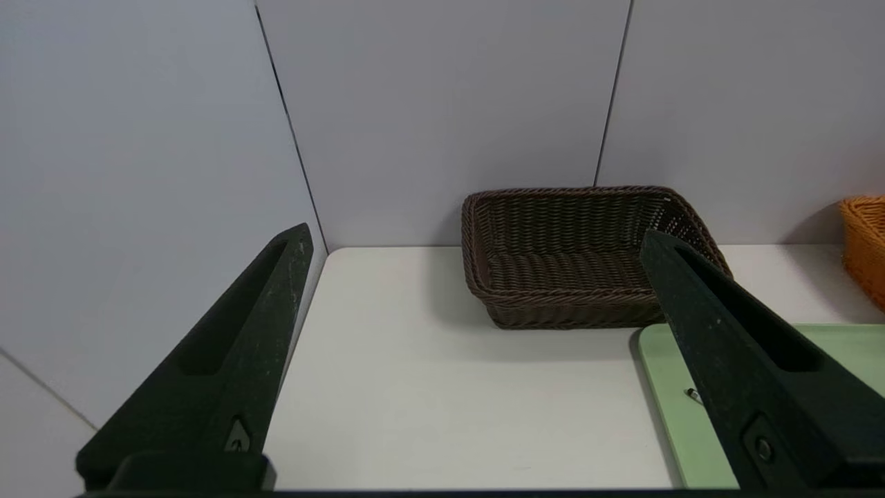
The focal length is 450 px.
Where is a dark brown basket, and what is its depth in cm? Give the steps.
Position in the image: (551, 239)
Endpoints: (594, 187), (597, 327)
Span in the image = √((597 − 594)² + (327 − 187)²) = 140 px
Physical span ≈ 19.1 cm
Depth = focal length × physical span ÷ span in the image = 450 × 19.1 ÷ 140 = 61.4 cm
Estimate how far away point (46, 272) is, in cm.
24.5
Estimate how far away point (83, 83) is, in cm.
26.7
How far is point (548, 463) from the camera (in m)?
0.444
